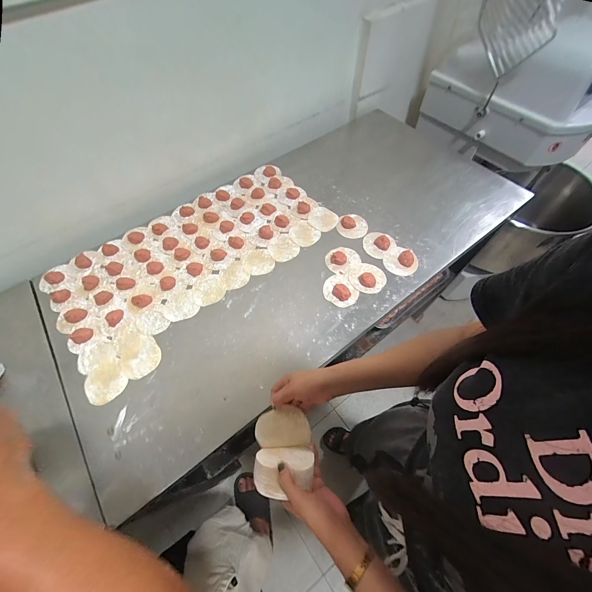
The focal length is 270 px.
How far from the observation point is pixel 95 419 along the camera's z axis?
49.0cm

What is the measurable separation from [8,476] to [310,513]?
1.022ft

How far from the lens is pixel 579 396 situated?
0.502ft

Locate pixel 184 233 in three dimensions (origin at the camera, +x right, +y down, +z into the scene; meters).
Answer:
(-0.296, -0.166, 0.707)

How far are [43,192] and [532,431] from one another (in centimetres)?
96.1

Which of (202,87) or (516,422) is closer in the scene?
(516,422)

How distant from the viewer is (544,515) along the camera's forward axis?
14.5 cm

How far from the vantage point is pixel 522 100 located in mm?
757

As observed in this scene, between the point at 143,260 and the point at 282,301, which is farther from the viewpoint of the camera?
the point at 143,260

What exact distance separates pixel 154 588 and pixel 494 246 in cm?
129.7

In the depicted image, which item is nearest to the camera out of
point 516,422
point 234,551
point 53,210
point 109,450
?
point 516,422

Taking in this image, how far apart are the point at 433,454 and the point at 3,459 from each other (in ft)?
1.164

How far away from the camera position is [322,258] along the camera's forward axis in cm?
66.3

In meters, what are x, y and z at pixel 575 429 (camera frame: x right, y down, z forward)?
(0.157, 0.075, 0.149)

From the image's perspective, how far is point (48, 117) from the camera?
0.600 metres

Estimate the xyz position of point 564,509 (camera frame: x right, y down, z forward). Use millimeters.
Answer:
(141, 112, 139)

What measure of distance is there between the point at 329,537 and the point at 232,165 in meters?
0.940

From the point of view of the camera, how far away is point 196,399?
50.9 cm

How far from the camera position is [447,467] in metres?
0.201

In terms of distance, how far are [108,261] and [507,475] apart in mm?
817

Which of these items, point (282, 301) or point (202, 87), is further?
point (202, 87)

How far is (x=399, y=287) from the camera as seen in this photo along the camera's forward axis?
61.4cm

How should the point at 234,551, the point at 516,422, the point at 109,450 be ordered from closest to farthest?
1. the point at 516,422
2. the point at 109,450
3. the point at 234,551
